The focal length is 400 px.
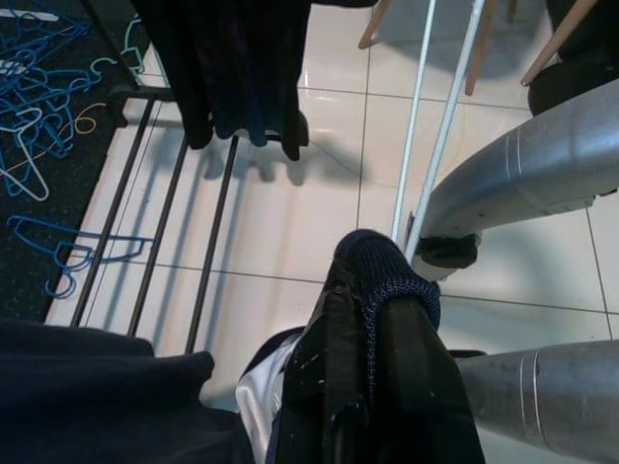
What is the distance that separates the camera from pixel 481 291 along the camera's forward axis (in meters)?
0.882

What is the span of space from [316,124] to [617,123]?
30.91 inches

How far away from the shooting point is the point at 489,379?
399mm

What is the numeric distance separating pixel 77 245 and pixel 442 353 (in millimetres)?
952

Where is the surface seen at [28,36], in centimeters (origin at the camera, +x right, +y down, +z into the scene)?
(-76.0, -53.0, 107.6)

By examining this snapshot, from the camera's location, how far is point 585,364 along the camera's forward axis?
31.8 centimetres

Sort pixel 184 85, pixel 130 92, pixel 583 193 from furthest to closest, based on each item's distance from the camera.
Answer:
pixel 130 92 → pixel 184 85 → pixel 583 193

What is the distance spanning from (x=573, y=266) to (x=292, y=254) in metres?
0.654

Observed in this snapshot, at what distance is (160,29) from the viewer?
24.13 inches

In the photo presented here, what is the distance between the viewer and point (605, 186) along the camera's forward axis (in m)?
0.351

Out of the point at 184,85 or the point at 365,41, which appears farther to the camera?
the point at 365,41

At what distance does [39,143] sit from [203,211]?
0.429 metres

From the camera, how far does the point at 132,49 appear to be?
1090 mm

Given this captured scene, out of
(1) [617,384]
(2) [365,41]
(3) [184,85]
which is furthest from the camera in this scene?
(2) [365,41]

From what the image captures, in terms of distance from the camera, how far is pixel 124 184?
0.879 meters

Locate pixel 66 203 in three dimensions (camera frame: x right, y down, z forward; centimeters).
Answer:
(-54.5, -6.3, 89.0)

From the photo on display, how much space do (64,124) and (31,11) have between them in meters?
0.428

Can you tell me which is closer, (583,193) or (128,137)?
(583,193)

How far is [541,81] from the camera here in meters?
1.103

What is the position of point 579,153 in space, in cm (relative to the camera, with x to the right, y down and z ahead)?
(24.2, -7.0, 35.1)

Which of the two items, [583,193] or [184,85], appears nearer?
[583,193]

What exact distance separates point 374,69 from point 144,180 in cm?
70.4

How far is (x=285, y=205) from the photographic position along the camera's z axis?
0.943m
